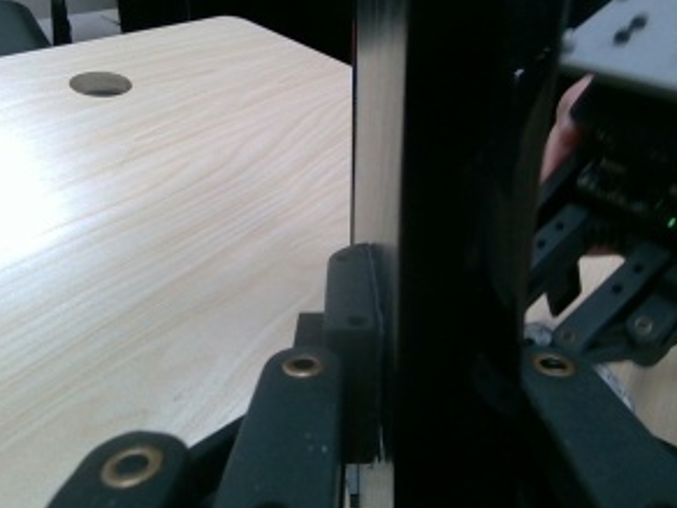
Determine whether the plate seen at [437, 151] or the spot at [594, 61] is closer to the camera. the plate seen at [437, 151]
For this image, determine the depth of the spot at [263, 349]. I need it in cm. 26.6 centimeters
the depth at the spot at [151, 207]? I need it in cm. 33.4 centimeters
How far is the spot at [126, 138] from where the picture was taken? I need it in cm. 38.9 centimeters
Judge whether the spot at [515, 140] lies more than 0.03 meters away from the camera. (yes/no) yes
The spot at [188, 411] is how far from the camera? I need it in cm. 23.2 centimeters
